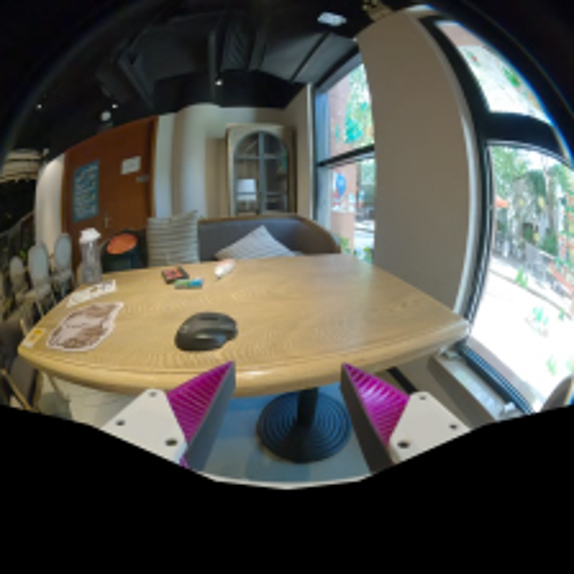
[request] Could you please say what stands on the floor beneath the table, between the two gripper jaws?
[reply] A round black table base
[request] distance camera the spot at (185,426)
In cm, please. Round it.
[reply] 8 cm
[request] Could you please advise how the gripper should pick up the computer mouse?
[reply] Close the jaws gently around its two sides and lift it straight up, without pressing its buttons.
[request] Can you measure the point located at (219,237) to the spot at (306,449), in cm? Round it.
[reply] 156 cm
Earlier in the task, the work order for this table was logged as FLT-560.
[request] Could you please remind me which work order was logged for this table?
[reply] FLT-560
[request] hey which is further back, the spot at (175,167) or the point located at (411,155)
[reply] The spot at (175,167)
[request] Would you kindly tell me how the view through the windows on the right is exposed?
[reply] It is very bright and partly washed out compared with the darker room.
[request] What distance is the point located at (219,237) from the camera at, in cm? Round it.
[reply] 170 cm
